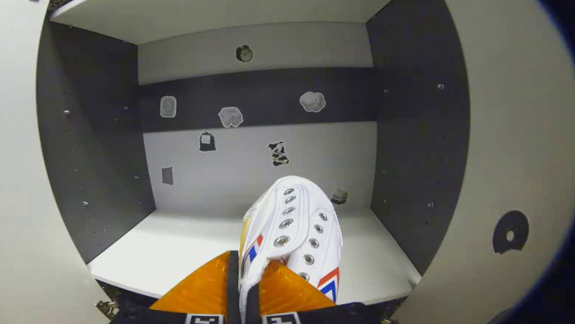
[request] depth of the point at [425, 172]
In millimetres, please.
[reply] 280 millimetres.
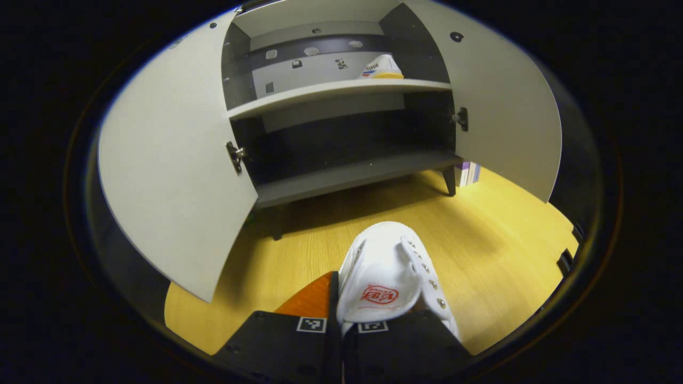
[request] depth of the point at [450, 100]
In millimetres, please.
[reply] 277 millimetres.
